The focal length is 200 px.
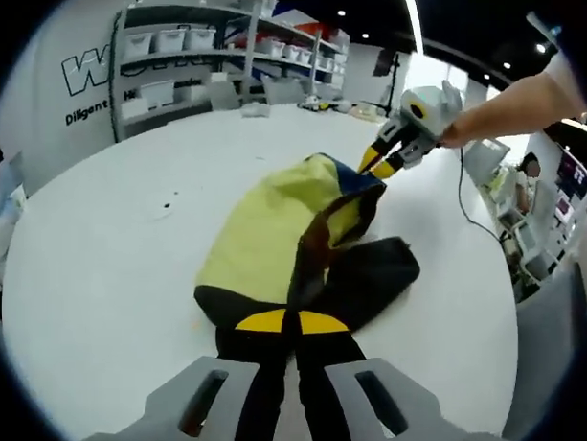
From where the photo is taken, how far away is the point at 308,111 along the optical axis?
1.055 m

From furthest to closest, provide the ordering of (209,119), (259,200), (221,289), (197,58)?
1. (197,58)
2. (209,119)
3. (259,200)
4. (221,289)

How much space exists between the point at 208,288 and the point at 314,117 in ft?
3.162

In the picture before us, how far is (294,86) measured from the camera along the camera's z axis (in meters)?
1.352

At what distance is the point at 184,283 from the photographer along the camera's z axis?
0.180 m

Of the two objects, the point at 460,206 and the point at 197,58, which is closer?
the point at 460,206

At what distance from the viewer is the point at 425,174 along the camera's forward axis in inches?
20.54

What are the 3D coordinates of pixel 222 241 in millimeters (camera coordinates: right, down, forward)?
(-72, 21, 197)

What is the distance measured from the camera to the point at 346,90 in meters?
4.393

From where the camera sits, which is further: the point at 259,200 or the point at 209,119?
the point at 209,119

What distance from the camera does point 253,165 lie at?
1.304 feet

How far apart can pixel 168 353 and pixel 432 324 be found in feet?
0.870

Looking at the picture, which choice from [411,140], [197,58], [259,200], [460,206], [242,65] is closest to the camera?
[259,200]

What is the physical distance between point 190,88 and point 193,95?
0.098 meters

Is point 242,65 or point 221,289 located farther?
point 242,65

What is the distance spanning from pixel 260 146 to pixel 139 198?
1.061ft

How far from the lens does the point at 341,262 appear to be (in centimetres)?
20.1

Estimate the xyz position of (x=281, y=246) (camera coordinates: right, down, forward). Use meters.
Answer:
(-0.012, 0.026, 0.201)

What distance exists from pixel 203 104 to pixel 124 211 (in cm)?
205.6

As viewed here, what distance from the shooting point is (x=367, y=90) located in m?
4.188

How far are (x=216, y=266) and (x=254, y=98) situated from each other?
251.1 cm

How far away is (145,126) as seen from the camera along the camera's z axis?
5.126 ft

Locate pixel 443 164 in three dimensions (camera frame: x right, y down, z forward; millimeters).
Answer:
(645, -239, 673)
